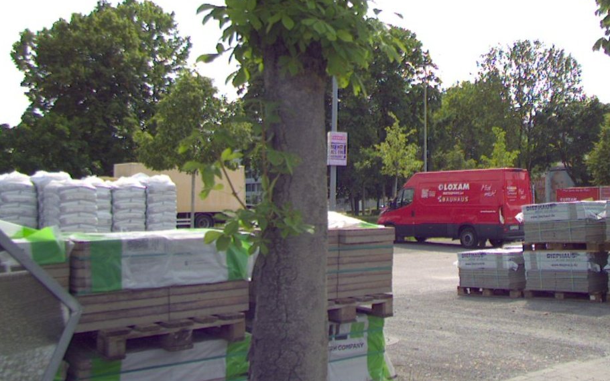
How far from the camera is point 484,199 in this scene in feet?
71.0

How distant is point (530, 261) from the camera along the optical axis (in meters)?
9.78

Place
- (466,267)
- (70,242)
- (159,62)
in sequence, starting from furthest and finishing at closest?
(159,62)
(466,267)
(70,242)

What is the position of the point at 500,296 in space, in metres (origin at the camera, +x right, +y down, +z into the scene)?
(3.00, 1.57, 10.03)

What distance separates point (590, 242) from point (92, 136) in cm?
5406

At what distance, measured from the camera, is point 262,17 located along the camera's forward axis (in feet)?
7.95

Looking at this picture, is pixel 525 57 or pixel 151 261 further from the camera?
pixel 525 57

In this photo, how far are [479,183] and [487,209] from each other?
3.10 ft

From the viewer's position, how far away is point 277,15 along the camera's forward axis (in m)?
2.42

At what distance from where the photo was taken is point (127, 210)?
16.9 m

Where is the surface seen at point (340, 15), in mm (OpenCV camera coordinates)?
(136, -645, 2533)

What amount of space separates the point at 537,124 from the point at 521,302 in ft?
221

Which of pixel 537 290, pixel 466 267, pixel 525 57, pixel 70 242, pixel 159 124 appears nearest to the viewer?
pixel 70 242

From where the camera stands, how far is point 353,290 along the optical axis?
11.7 meters

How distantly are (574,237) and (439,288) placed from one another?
9.76 feet

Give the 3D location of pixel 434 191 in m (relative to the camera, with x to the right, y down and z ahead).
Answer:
(4.55, 0.03, 23.25)

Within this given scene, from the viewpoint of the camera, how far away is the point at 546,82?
67.8 m

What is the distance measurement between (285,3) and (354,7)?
0.35 m

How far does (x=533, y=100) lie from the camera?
219ft

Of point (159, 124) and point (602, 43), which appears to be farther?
point (159, 124)

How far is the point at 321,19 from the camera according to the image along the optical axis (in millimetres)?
2502

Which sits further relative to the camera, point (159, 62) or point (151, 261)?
point (159, 62)

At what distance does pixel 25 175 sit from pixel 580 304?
40.5 feet
